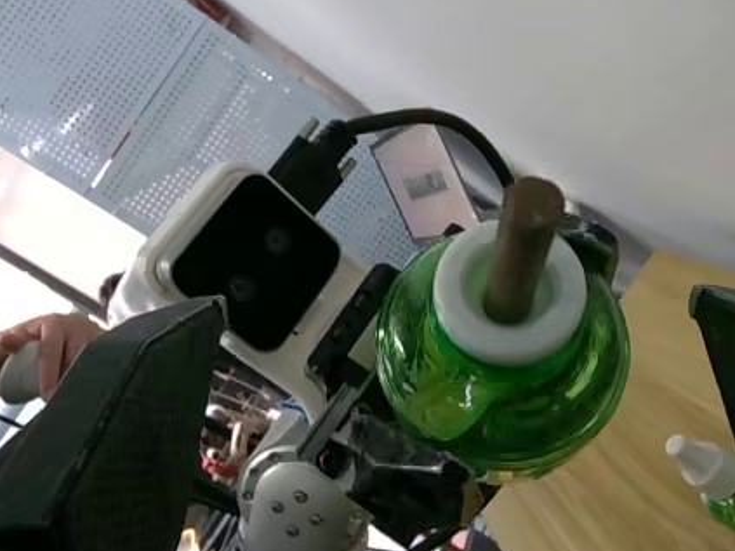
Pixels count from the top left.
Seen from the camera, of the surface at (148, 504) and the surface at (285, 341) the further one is the surface at (285, 341).
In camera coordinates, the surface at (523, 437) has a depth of 9.8 cm.
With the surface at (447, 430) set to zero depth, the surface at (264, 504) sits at 16.1 cm.
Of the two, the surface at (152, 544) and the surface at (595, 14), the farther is the surface at (595, 14).
